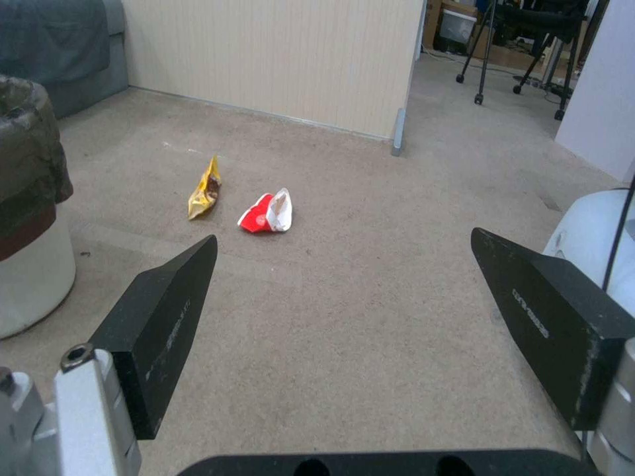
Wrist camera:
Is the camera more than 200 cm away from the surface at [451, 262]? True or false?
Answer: False
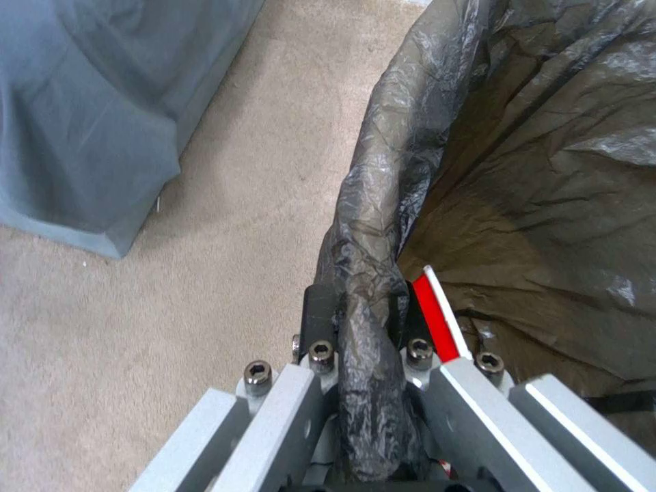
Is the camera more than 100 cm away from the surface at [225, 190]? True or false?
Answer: False
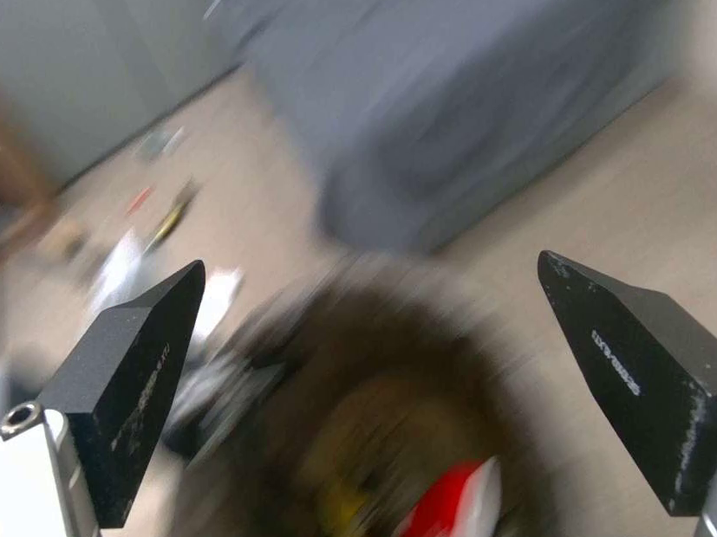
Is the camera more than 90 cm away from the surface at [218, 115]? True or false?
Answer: True
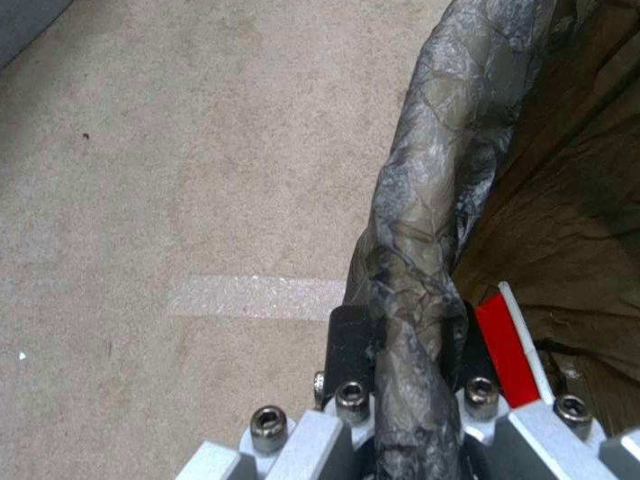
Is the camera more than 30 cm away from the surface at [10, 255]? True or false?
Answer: True
